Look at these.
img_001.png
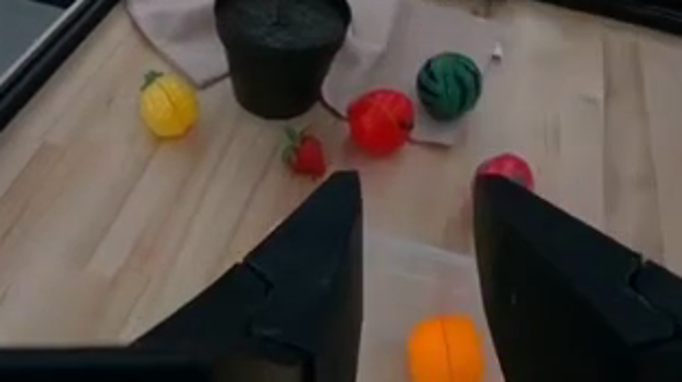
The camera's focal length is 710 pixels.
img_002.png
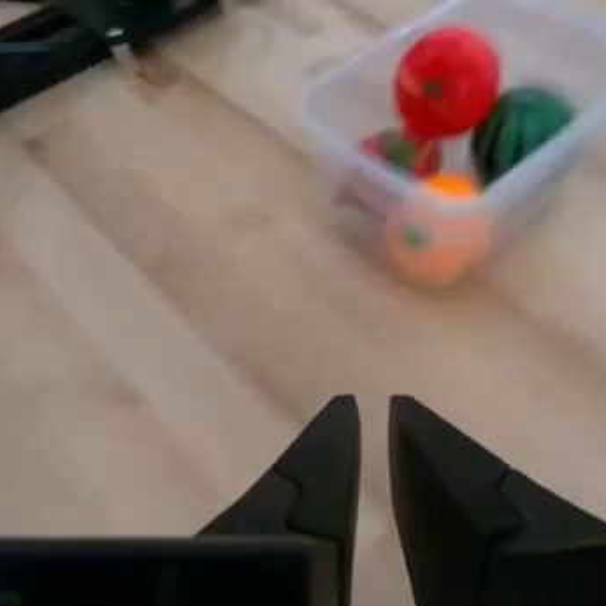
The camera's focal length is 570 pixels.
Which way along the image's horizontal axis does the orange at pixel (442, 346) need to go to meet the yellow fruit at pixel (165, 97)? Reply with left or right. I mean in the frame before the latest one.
left
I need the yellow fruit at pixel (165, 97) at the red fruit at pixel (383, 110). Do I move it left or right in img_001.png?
right
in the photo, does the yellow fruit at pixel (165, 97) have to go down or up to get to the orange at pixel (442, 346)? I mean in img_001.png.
down
